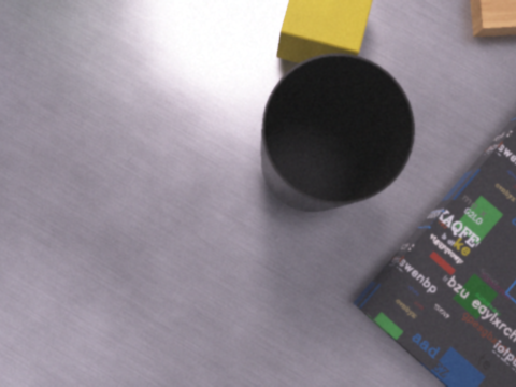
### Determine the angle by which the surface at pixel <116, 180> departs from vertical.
Roughly 90 deg

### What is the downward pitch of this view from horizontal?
Roughly 85 deg

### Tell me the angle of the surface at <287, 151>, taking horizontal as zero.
Roughly 0 deg

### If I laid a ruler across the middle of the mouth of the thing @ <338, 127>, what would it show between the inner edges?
Roughly 6.3 centimetres

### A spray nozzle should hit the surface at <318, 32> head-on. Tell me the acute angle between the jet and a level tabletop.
Roughly 90 deg

